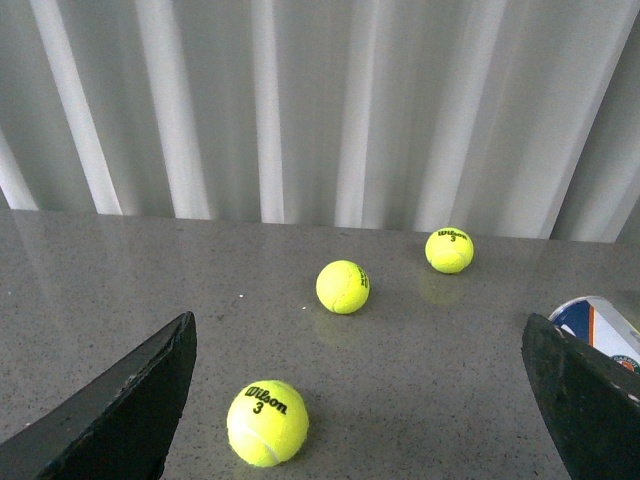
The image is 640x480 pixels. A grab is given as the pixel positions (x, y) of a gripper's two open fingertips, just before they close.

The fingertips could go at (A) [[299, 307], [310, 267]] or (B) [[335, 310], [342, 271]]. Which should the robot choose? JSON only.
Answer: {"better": "B", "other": "misses"}

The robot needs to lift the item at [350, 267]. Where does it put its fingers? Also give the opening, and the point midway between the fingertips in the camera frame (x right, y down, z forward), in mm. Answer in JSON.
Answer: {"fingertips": [[309, 283], [375, 293]], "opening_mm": 85, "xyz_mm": [29, 54, 508]}

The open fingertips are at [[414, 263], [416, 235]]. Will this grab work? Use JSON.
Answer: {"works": false, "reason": "misses"}

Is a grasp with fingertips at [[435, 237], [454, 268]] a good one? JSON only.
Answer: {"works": true}

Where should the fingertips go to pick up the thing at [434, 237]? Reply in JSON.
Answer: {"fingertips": [[423, 247], [475, 255]]}

